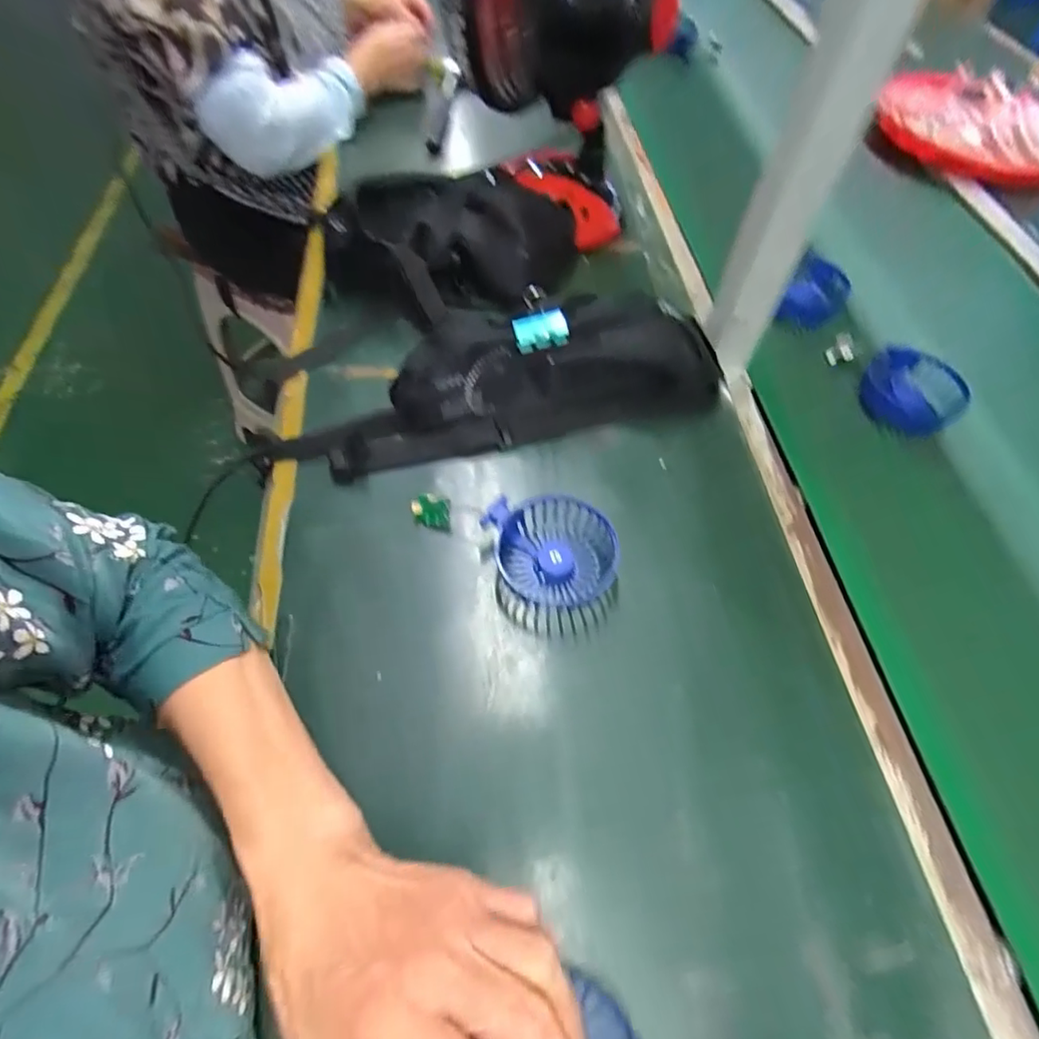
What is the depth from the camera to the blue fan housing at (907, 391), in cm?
54.8
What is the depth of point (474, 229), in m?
0.580
